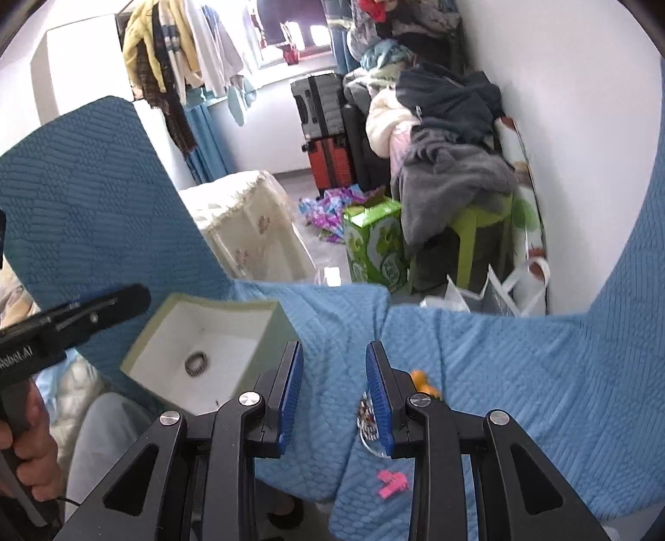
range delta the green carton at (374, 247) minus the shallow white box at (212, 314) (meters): 0.419
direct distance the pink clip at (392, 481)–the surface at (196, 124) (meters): 2.564
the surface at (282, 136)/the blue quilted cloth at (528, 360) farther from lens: surface at (282, 136)
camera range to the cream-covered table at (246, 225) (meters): 0.705
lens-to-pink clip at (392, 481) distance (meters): 0.219
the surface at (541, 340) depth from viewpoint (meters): 0.313
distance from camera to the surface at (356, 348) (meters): 0.381
